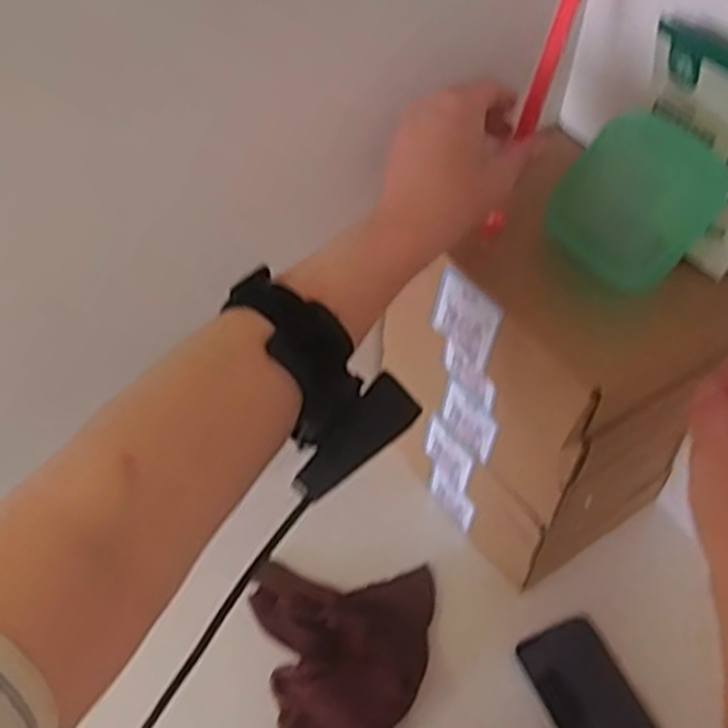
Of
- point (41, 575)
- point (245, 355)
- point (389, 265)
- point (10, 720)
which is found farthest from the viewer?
point (389, 265)

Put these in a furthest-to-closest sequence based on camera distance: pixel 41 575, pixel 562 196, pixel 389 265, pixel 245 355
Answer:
pixel 562 196 > pixel 389 265 > pixel 245 355 > pixel 41 575

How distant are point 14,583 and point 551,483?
13.37 inches

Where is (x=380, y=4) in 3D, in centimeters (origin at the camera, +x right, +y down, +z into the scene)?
(1.1, -22.1, 50.7)

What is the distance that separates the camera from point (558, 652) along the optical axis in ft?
2.714

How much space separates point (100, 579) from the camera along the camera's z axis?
0.307 m

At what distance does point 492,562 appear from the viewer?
2.130 feet

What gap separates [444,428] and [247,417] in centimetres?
29.9

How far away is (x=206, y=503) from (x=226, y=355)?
0.063 metres

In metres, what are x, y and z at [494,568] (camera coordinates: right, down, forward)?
(0.106, 0.165, 0.648)

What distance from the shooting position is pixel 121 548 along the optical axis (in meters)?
0.311

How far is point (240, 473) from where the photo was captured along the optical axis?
358 millimetres

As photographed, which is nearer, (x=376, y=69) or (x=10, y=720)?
(x=10, y=720)

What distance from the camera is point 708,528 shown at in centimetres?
35.4

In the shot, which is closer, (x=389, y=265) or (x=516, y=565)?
(x=389, y=265)

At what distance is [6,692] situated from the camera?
0.829 feet

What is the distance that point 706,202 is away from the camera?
449 mm

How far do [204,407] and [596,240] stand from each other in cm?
27.0

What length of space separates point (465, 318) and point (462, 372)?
6.9 cm

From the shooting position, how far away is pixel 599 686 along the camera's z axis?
2.621 feet

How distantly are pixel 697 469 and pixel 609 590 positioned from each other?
0.938 feet

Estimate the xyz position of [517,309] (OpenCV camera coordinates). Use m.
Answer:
(0.091, -0.032, 0.479)

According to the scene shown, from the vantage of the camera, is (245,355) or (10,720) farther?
(245,355)
